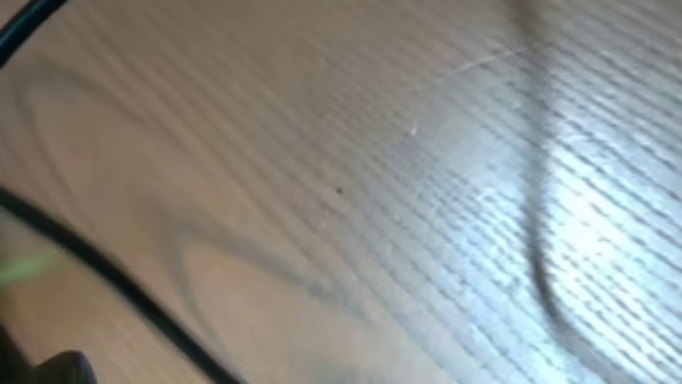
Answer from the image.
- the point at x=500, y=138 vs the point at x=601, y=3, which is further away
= point at x=500, y=138
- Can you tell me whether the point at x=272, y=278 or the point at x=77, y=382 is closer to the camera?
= point at x=77, y=382
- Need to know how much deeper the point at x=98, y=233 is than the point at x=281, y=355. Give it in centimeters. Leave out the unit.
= 6.1
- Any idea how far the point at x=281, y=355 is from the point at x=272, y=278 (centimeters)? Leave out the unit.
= 3.0
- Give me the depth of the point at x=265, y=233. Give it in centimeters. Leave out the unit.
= 27.1
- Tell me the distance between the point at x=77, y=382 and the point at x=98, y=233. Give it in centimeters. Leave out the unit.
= 25.6
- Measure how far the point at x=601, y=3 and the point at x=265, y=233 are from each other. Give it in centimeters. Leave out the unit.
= 14.7
